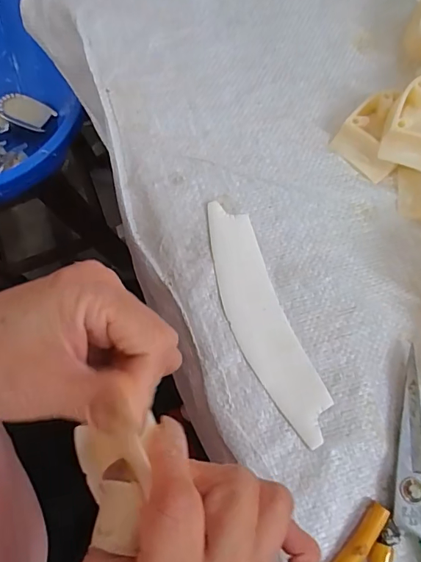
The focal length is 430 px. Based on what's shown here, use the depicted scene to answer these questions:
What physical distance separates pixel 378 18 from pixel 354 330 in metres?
0.259

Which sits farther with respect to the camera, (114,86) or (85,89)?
(85,89)

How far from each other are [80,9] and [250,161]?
0.188m

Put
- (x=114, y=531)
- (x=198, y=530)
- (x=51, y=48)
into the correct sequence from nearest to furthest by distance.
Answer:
(x=198, y=530) < (x=114, y=531) < (x=51, y=48)

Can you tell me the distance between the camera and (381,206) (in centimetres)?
29.0

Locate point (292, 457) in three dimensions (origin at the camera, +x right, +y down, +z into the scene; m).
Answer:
(0.046, 0.098, 0.248)

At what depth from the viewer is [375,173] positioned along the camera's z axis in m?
0.294

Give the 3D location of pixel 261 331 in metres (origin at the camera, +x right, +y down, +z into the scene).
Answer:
(0.032, 0.031, 0.266)

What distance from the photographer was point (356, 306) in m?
0.272

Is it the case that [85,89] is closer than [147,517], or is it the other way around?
[147,517]

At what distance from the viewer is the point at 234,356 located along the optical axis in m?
0.265

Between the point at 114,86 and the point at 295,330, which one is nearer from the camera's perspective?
the point at 295,330

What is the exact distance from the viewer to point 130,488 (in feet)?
0.592

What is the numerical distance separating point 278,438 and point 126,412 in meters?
0.121

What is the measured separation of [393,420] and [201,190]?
0.186 m

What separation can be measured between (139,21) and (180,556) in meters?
0.348

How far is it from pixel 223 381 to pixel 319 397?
5.7cm

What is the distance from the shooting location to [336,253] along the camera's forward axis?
281 millimetres

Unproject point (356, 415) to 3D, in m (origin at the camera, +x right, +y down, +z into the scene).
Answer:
(0.084, 0.076, 0.250)

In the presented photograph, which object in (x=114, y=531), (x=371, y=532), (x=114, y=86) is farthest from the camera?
(x=114, y=86)

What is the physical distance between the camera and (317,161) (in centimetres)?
29.8

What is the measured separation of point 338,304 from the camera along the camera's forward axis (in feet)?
0.893

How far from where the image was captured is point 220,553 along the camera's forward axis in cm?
16.6
